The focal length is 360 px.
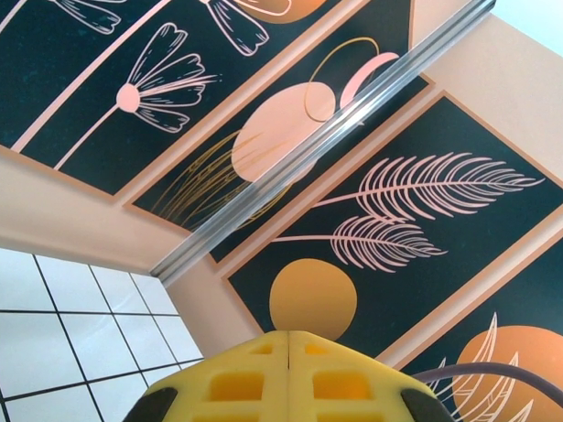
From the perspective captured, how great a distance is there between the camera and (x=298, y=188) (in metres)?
0.801

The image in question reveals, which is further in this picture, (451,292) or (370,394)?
(451,292)

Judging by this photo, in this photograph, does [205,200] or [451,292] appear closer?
[451,292]

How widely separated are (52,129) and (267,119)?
34.7 centimetres

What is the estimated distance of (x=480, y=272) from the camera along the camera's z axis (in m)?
0.653

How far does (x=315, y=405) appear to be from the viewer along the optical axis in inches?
2.32

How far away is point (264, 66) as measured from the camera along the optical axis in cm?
55.9

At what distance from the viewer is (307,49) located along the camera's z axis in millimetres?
587

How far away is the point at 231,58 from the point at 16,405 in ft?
1.537

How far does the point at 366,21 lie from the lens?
0.624 metres

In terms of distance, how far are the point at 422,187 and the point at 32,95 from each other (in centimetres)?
65.1

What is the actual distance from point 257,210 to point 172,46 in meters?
0.427

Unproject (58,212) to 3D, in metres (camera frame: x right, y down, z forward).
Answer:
(-0.325, 0.003, 0.524)

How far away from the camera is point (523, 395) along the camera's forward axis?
0.586 m

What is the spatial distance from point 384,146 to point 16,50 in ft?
2.084

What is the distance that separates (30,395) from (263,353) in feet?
1.302

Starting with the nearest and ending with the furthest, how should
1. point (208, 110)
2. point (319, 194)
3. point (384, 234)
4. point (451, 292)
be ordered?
point (208, 110) → point (451, 292) → point (384, 234) → point (319, 194)

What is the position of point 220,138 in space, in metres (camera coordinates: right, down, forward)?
(-0.105, -0.123, 0.621)

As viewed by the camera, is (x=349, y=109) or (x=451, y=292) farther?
(x=349, y=109)

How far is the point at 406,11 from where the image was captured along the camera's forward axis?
0.670 m

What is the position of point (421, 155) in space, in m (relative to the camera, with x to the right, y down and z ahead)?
(0.288, -0.115, 0.744)

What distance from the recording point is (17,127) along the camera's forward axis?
15.75 inches

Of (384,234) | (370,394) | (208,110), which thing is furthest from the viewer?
(384,234)
